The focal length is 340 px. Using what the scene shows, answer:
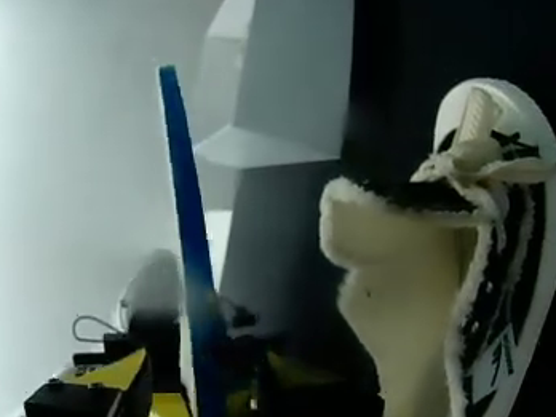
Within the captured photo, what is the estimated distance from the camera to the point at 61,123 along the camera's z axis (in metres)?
1.31

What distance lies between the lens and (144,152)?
58.23 inches

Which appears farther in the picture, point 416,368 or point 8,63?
point 8,63

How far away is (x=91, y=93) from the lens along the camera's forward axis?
136.5 cm

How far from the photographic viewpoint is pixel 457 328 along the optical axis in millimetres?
122

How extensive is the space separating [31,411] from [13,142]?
5.522ft

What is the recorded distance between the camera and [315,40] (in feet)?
1.25

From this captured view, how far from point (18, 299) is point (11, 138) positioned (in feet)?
2.60

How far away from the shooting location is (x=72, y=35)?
1.31 metres

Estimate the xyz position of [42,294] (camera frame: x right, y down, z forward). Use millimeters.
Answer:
(-1096, 401, 1271)

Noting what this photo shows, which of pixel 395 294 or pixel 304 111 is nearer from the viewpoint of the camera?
pixel 395 294

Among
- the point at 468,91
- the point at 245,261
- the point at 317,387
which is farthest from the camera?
the point at 245,261

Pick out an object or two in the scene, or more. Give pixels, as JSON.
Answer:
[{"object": "shoe", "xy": [462, 289]}, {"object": "insole", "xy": [192, 289]}]

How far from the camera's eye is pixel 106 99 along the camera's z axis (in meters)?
1.40

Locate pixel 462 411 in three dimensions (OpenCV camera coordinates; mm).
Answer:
(101, 97, 131)

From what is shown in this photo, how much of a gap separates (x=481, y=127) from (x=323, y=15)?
31.1 centimetres

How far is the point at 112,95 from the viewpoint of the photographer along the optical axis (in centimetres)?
140.7

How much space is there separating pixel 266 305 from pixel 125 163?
1.21 m
